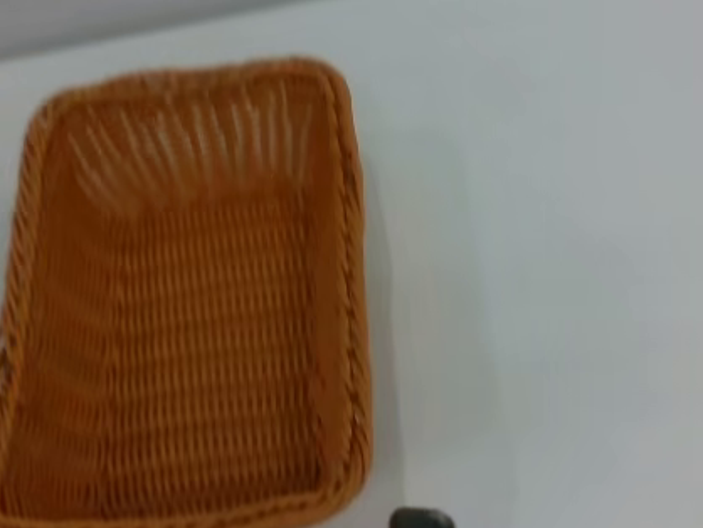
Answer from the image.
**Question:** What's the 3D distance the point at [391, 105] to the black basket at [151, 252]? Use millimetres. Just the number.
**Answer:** no black basket in view

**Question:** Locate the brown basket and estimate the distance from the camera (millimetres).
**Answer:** [182, 311], 618 millimetres

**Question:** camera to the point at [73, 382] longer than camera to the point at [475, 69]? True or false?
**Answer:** false

